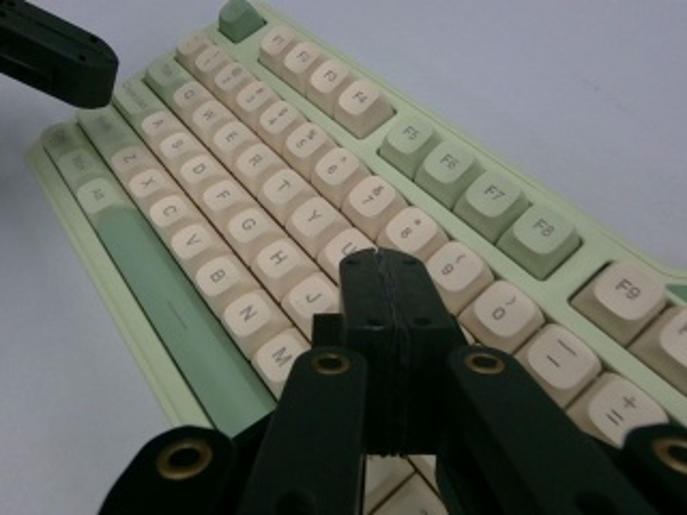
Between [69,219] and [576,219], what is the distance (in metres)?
0.190

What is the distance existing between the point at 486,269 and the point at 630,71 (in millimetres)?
155

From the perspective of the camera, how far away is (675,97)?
0.210 metres

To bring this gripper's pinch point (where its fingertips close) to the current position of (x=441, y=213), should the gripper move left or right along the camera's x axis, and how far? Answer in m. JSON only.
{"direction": "right", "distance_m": 0.026}

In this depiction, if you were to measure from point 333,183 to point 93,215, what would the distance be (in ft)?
0.319

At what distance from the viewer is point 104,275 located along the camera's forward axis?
172mm

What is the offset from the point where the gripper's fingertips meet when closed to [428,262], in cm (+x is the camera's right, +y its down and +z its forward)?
(1.9, -0.5, 3.2)

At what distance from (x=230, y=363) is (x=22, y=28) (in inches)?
5.45

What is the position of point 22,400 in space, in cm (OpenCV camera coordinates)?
(-12.2, 5.4, 17.4)

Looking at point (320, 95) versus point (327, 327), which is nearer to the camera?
point (327, 327)

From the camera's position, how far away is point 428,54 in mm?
249

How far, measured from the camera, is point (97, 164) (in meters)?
0.198

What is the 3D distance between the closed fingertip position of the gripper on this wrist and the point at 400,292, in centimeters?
2.3

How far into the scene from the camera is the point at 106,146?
20.0cm

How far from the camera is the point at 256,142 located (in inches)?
7.34

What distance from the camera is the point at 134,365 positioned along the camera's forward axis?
176mm

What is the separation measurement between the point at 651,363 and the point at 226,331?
123mm

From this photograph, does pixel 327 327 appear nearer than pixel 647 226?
Yes

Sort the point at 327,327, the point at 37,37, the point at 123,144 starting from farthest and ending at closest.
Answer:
1. the point at 123,144
2. the point at 37,37
3. the point at 327,327

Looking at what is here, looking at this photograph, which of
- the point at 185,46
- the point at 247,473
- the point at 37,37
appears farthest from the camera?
the point at 185,46

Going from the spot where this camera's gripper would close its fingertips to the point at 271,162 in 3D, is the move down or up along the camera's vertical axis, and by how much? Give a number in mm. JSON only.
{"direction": "up", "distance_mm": 43}

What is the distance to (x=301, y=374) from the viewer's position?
68 mm

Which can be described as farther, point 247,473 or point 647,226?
point 647,226

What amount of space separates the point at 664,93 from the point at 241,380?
221mm

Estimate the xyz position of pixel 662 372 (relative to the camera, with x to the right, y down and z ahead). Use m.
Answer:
(0.083, 0.030, 0.122)

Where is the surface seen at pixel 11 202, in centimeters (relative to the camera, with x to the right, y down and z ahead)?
(-16.7, -2.8, 23.1)

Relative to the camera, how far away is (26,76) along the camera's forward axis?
16.8cm
